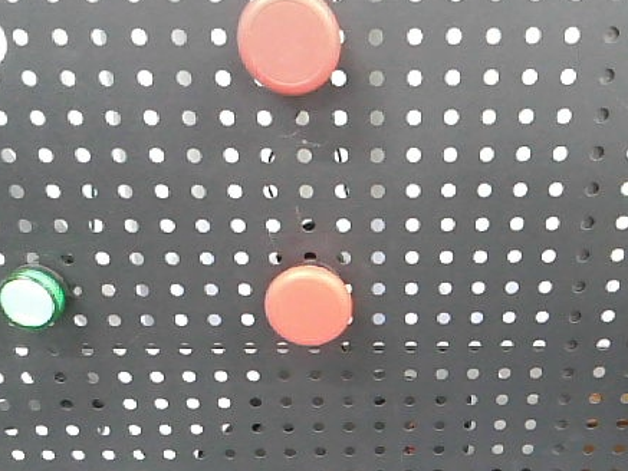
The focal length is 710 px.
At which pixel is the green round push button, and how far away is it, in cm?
(32, 297), 32.1 cm
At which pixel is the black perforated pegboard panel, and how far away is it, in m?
(293, 335), 0.319 m
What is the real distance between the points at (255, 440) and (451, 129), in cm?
18.5
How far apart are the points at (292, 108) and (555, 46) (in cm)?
11.1
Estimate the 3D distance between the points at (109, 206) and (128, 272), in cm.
3.1
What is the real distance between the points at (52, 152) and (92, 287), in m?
0.063
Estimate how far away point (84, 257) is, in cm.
32.6
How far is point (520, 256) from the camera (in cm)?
32.5
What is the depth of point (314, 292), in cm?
30.9
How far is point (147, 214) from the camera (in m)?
0.316
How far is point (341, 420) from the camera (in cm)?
36.7
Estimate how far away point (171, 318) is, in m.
0.339
